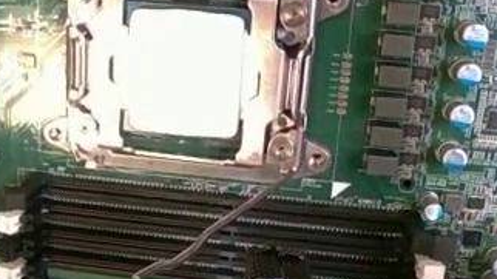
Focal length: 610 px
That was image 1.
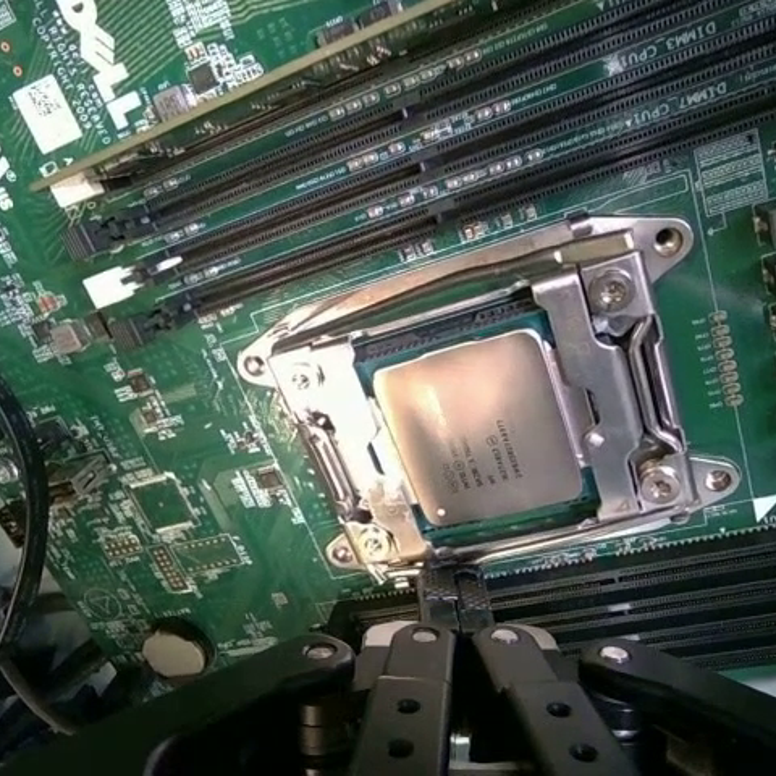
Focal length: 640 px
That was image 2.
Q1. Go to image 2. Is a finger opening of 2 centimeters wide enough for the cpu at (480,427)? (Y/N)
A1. N

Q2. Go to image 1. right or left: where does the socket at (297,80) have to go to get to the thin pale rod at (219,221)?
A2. left

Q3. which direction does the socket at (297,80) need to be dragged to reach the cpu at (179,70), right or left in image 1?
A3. left

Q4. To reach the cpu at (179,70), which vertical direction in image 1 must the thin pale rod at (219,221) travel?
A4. up

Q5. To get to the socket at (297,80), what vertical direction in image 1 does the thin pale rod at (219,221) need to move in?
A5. up

